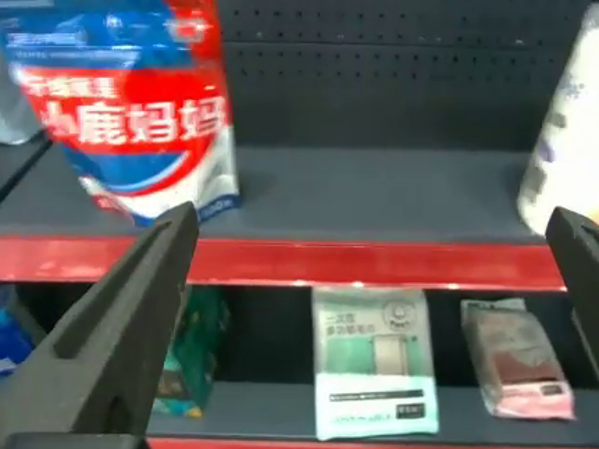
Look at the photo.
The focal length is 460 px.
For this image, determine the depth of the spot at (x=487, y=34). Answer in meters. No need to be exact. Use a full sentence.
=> From where the picture was taken, the spot at (x=487, y=34) is about 0.53m away.
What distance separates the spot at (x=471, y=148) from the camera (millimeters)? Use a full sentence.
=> The spot at (x=471, y=148) lies at roughly 468mm from the camera.
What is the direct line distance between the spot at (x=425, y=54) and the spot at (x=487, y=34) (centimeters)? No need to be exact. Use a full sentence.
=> The distance of the spot at (x=425, y=54) from the spot at (x=487, y=34) is about 7cm.
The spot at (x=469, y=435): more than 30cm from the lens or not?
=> Yes
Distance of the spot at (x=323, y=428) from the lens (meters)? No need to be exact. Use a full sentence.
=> Relative to the camera, the spot at (x=323, y=428) sits at a depth of 0.61m.
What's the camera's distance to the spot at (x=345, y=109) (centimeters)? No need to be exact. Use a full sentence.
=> The range from the camera to the spot at (x=345, y=109) is 54cm.
